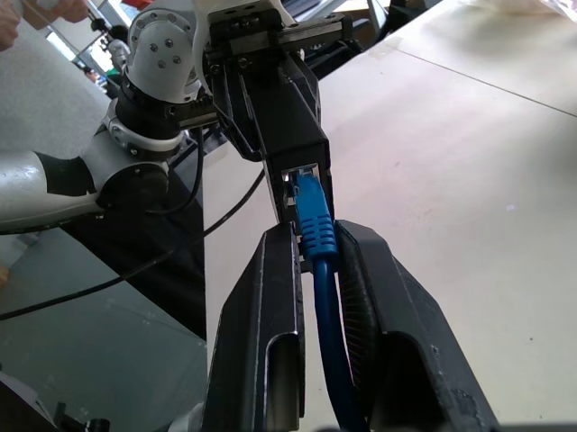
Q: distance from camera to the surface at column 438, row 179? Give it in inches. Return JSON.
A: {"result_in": 13.7}
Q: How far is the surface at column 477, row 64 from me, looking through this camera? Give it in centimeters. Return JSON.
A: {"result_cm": 44.8}
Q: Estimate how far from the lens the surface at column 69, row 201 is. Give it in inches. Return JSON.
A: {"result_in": 10.8}
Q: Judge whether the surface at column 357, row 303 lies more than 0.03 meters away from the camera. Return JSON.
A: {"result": true}
